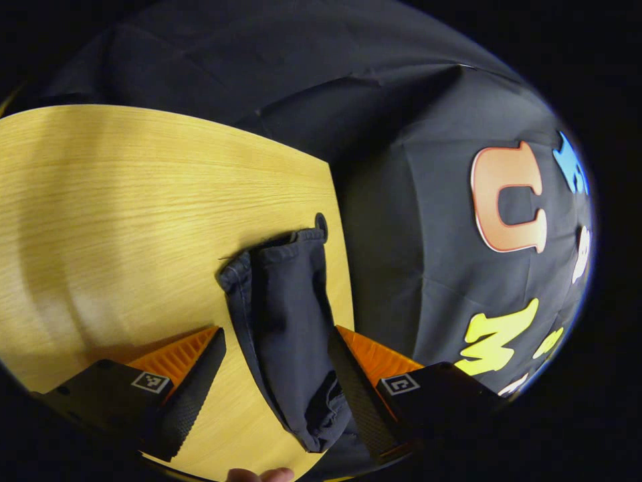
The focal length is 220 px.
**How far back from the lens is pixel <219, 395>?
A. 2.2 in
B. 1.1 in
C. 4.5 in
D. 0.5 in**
C

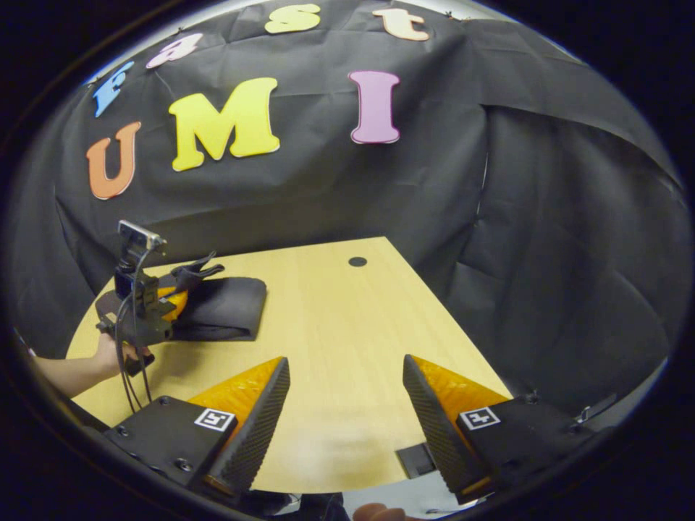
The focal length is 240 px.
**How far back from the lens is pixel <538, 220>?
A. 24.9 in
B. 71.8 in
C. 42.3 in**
A

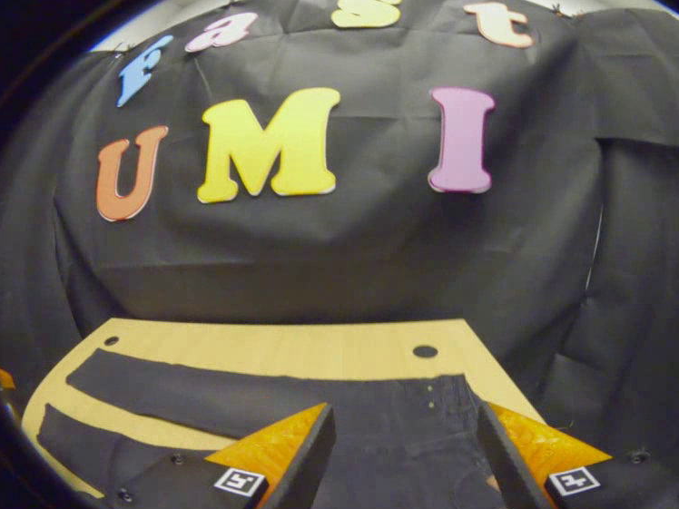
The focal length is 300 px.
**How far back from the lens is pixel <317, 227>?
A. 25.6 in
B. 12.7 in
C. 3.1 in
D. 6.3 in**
A

